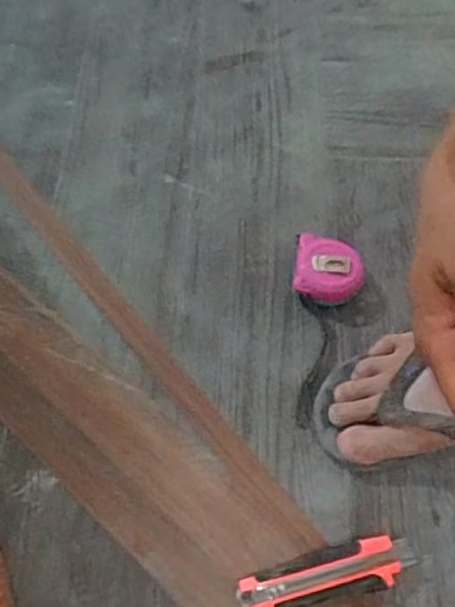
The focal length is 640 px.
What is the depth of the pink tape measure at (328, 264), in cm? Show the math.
Opposite edges: (327, 237), (327, 306)
Physical size: about 6.8 cm
Size in the image = 306 - 237 = 69 px
Distance = focal length * physical size / size in the image = 640 * 6.8 / 69 = 63.1 cm
